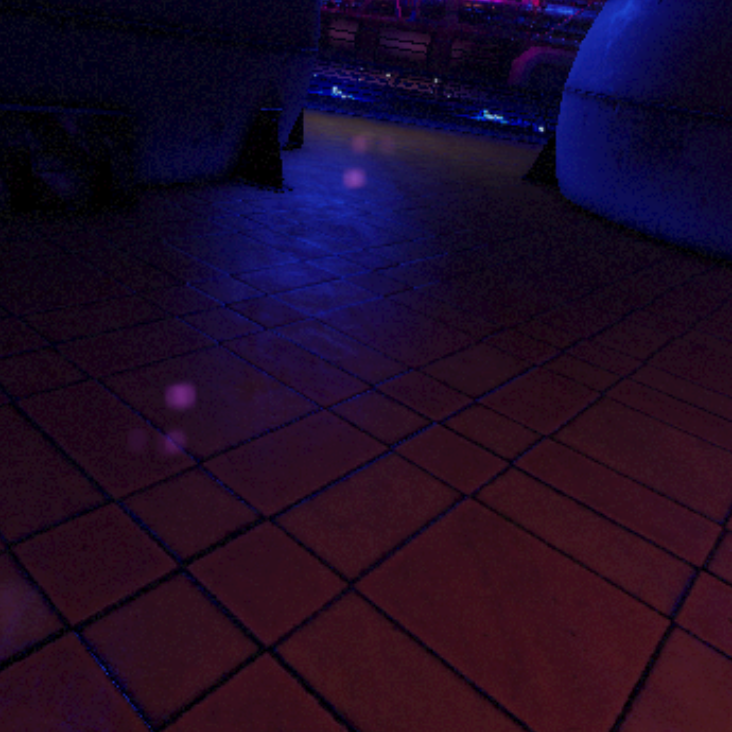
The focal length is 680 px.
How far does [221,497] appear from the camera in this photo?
2918 mm

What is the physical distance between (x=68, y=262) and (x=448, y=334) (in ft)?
9.48

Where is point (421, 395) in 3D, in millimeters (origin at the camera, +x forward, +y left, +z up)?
(4137, -298, -145)

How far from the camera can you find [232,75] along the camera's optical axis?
7123mm

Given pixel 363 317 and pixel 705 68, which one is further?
pixel 705 68

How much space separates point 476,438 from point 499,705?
1.62 meters

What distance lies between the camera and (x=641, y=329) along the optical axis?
6065 mm

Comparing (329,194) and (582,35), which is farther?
(582,35)

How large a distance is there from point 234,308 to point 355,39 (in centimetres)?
4404

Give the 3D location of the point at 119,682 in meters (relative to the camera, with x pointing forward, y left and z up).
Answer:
(2.09, 0.74, -0.92)

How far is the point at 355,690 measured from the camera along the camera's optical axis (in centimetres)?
228

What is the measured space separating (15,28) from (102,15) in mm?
814

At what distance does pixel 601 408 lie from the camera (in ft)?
14.8

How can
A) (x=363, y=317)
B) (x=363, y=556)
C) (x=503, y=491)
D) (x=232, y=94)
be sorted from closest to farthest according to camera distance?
(x=363, y=556) → (x=503, y=491) → (x=363, y=317) → (x=232, y=94)

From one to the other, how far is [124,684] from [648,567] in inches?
86.2

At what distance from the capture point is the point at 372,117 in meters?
18.5

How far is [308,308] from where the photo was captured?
498 centimetres

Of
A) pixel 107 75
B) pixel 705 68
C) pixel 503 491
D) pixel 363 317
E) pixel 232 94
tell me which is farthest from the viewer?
pixel 705 68

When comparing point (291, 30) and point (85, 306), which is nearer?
point (85, 306)

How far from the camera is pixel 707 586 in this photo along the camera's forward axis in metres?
3.17

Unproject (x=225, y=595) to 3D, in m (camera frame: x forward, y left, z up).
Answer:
(2.47, 0.51, -0.78)

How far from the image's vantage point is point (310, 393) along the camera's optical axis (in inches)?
152

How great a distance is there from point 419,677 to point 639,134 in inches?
351
